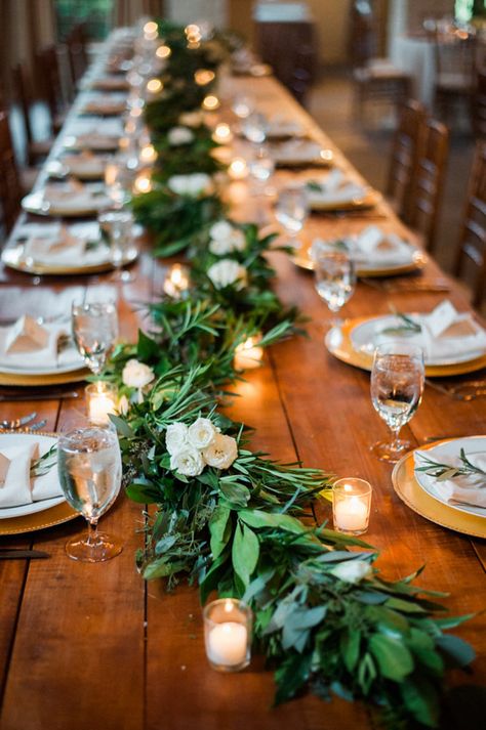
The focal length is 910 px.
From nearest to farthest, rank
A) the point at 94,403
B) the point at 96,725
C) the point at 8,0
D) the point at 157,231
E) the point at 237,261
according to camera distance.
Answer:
1. the point at 96,725
2. the point at 94,403
3. the point at 237,261
4. the point at 157,231
5. the point at 8,0

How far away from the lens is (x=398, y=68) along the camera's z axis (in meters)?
8.90

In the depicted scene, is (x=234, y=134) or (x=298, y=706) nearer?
(x=298, y=706)

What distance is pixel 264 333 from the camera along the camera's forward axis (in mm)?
2021

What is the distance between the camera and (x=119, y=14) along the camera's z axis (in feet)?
35.2

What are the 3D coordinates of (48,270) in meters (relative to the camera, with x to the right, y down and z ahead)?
(-0.51, -0.25, 2.39)

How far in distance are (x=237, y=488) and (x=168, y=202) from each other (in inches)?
69.2

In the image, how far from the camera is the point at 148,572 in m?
1.13

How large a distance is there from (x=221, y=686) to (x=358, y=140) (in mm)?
8064

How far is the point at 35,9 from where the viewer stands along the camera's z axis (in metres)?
9.99

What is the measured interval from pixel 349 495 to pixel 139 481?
303 mm

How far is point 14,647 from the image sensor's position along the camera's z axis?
41.0 inches

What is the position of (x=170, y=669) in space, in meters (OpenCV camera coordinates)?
(-0.08, 0.33, 1.00)

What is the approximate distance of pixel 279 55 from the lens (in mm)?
9117

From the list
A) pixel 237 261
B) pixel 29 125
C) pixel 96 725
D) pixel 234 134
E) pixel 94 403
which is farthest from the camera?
pixel 29 125

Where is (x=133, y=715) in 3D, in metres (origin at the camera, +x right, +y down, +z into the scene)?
(-0.11, 0.36, 0.94)

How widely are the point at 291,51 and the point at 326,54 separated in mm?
3651

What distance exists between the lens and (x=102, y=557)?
1202mm

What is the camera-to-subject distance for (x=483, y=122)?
747cm

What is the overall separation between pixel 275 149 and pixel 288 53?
635cm

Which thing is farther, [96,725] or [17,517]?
[17,517]

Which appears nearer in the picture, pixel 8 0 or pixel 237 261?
pixel 237 261

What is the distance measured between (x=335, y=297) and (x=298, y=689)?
1155mm
